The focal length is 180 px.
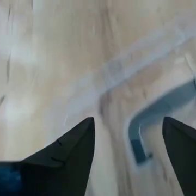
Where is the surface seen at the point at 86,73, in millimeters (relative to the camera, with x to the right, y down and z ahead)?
(-12, -28, 202)

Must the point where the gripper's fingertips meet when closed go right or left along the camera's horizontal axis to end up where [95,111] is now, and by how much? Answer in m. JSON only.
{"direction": "left", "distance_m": 0.021}

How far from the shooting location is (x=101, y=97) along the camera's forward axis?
0.598ft

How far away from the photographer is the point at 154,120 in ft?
0.49

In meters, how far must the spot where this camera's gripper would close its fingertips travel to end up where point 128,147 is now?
0.05

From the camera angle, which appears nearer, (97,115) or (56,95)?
(97,115)

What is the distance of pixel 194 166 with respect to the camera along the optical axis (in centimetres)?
7.0

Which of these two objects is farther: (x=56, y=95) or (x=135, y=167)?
(x=56, y=95)

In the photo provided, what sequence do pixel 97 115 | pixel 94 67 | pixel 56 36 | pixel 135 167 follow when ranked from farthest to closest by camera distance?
1. pixel 56 36
2. pixel 94 67
3. pixel 97 115
4. pixel 135 167

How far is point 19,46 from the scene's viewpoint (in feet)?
0.93

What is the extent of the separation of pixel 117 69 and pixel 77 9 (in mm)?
126

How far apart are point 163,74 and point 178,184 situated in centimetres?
9.3

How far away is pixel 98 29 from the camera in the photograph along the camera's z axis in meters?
0.22

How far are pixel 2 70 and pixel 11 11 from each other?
0.13 m

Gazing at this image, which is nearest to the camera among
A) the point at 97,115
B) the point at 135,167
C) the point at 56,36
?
the point at 135,167

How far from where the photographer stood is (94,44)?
0.21 m

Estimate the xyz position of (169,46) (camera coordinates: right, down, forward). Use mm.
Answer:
(70, -51, 167)

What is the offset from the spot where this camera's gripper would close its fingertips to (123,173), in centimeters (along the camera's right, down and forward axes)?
(0.2, 4.5, 3.8)

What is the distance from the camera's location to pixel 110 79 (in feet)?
0.61

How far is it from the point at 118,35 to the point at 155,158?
13.8 centimetres

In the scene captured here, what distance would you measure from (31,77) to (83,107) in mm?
100

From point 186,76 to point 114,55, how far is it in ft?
0.26

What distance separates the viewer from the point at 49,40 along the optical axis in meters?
0.26

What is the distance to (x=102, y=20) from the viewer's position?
0.723 feet

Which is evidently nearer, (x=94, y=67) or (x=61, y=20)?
(x=94, y=67)

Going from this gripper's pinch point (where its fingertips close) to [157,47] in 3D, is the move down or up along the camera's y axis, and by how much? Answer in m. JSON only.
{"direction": "up", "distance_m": 0.069}

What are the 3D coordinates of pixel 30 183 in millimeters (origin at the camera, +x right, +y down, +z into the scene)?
(-14, 18, 39)
